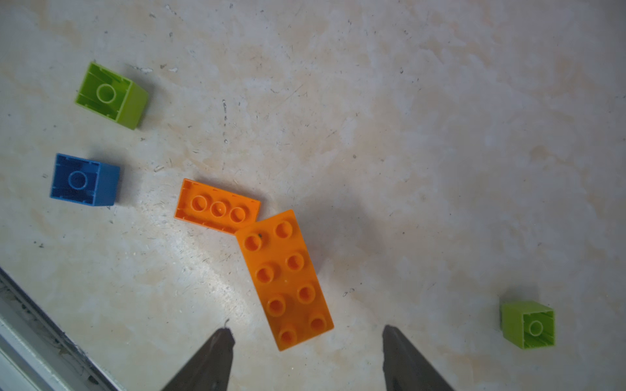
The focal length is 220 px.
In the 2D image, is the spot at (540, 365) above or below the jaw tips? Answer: The spot at (540, 365) appears below the jaw tips in the 2D image.
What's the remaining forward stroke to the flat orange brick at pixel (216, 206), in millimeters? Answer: 102 millimeters ahead.
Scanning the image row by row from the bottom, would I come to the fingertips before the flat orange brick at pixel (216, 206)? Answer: Yes.
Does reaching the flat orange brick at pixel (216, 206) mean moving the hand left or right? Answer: It's left for the flat orange brick at pixel (216, 206).
